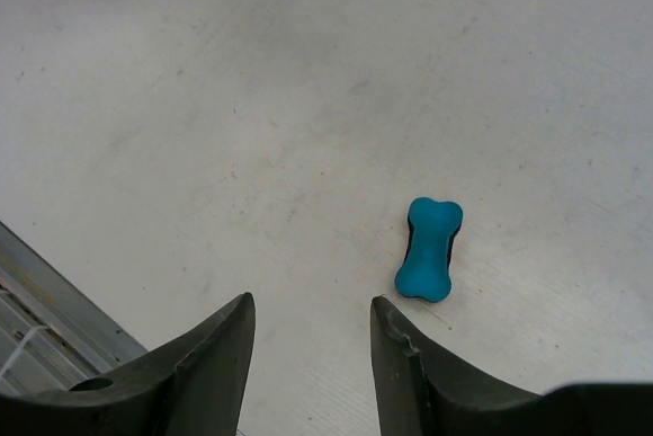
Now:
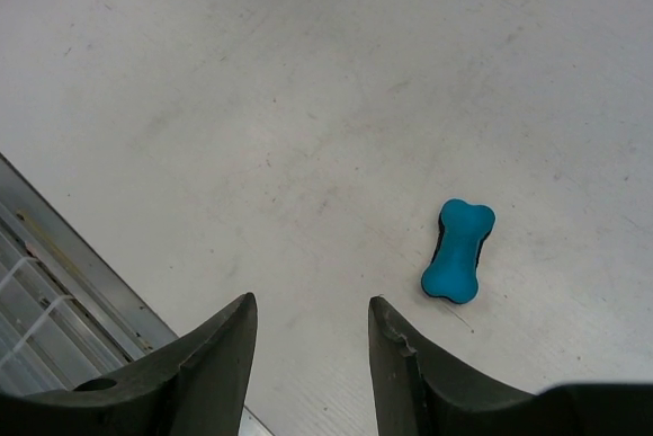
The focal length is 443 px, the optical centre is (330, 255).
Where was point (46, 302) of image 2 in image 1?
[20, 334]
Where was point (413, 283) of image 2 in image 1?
[387, 285]
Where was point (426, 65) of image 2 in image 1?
[383, 64]
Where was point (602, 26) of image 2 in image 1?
[555, 11]
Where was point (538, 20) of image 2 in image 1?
[492, 10]
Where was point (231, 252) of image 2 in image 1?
[203, 269]
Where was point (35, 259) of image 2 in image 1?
[5, 291]
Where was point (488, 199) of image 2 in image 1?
[455, 194]
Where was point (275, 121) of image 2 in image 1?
[236, 131]
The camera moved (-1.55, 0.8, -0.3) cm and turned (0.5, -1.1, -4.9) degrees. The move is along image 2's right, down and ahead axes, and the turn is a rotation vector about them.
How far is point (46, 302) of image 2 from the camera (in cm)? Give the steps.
Match in image 1: (20, 334)
Lens distortion: small
Without the rotation = (20, 334) rotated by (-0.5, 1.1, 4.9) degrees = (26, 311)
Disparity in x = 26 − 46 = -20 px
Pixels from centre = 26 − 330 = -304 px
Depth = (focal length × move right − pixels from centre × move ahead) ÷ disparity = (443 × (-1.55) − (-304) × (-0.3)) ÷ (-20) = (-686.65 − 91.2) ÷ (-20) = -777.85 ÷ (-20) = 38.9 cm
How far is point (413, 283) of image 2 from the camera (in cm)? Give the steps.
Match in image 1: (387, 285)
Lens distortion: small
Without the rotation = (387, 285) rotated by (-0.5, 1.1, 4.9) degrees = (393, 294)
Disparity in x = 393 − 413 = -20 px
Pixels from centre = 393 − 330 = 63 px
Depth = (focal length × move right − pixels from centre × move ahead) ÷ disparity = (443 × (-1.55) − 63 × (-0.3)) ÷ (-20) = (-686.65 − (-18.9)) ÷ (-20) = -667.75 ÷ (-20) = 33.4 cm
